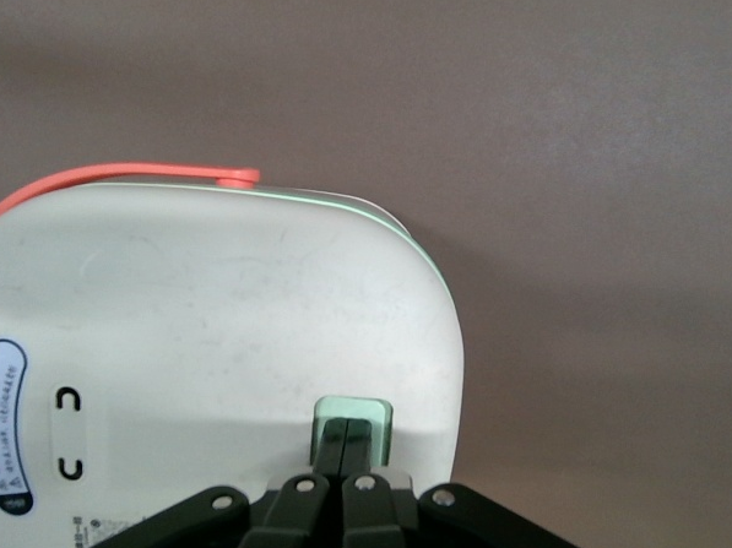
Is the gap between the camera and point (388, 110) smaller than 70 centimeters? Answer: yes
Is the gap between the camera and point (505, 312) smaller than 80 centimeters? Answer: yes
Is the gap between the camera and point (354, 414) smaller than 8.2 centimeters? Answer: no
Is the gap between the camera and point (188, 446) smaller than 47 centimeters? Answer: yes
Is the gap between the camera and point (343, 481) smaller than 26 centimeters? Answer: yes
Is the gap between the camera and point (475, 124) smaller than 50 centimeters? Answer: yes
